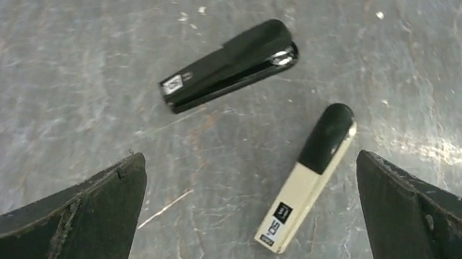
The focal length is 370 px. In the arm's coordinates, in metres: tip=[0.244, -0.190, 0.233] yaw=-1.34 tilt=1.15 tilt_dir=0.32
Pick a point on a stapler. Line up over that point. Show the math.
Stapler: pixel (263, 51)
Going straight down, the gripper lands at: (294, 192)
Offset right in the image ≈ -0.024 m
Offset up in the image ≈ 0.132 m
Image right, in the arm's axes = (cos(yaw), sin(yaw)) = (cos(-1.34), sin(-1.34)) = (0.229, -0.973)
Image up, in the arm's axes = (-sin(yaw), cos(yaw)) = (0.973, 0.229)
Move = offset right · image right + offset up · image up = -0.024 · (0.229, -0.973) + 0.132 · (0.973, 0.229) = (0.123, 0.054) m
Target = tip + move = (0.244, -0.190) + (0.123, 0.054) = (0.367, -0.136) m
Length of the move = √(0.123² + 0.054²) = 0.134 m
Already lined up (within 0.02 m)? 0.134 ≥ 0.02, so no
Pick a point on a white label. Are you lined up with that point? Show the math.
White label: pixel (173, 84)
Going straight down, the gripper lands at: (294, 192)
Offset right in the image ≈ -0.120 m
Offset up in the image ≈ 0.111 m
Image right, in the arm's axes = (cos(yaw), sin(yaw)) = (cos(-1.34), sin(-1.34)) = (0.229, -0.973)
Image up, in the arm's axes = (-sin(yaw), cos(yaw)) = (0.973, 0.229)
Move = offset right · image right + offset up · image up = -0.120 · (0.229, -0.973) + 0.111 · (0.973, 0.229) = (0.081, 0.142) m
Target = tip + move = (0.244, -0.190) + (0.081, 0.142) = (0.325, -0.048) m
Length of the move = √(0.081² + 0.142²) = 0.163 m
Lined up (within 0.02 m)? 0.163 ≥ 0.02, so no
